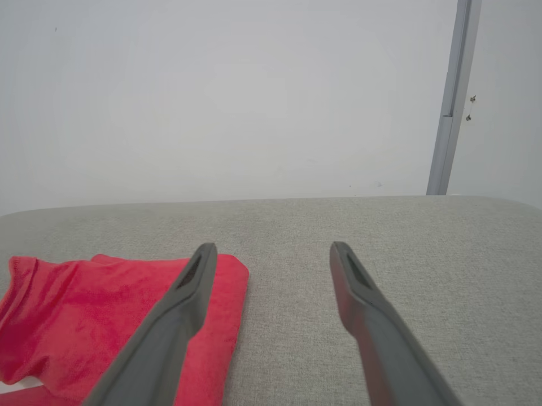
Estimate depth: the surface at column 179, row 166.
Approximately 26.4in
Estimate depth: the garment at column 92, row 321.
Approximately 8.7in
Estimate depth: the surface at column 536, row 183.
Approximately 26.2in
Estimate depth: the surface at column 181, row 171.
Approximately 26.6in
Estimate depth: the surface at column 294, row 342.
Approximately 9.1in
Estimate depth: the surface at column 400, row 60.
Approximately 21.1in
